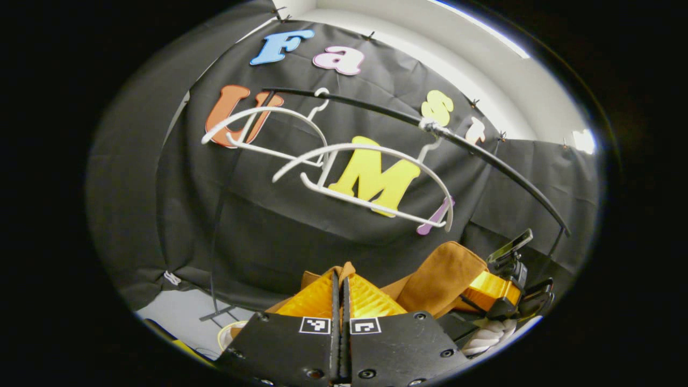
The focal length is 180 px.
point x=299, y=284 depth:
0.786m
point x=288, y=287 depth:
0.792m
point x=288, y=292 depth:
0.808m
point x=353, y=92 depth:
0.576m
